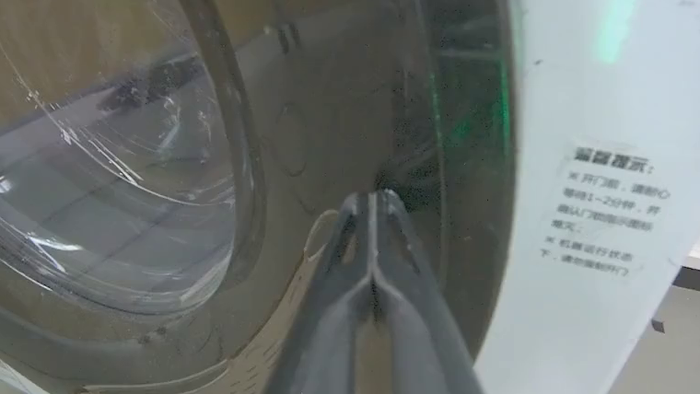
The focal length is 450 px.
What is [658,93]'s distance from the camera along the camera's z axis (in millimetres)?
113

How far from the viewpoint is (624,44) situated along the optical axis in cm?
10.9

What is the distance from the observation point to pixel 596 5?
105mm

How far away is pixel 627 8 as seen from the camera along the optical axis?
0.106 metres

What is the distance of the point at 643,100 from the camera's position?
0.114 metres

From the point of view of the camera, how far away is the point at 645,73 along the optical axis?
0.367 ft

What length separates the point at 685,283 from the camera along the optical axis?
72.3 cm
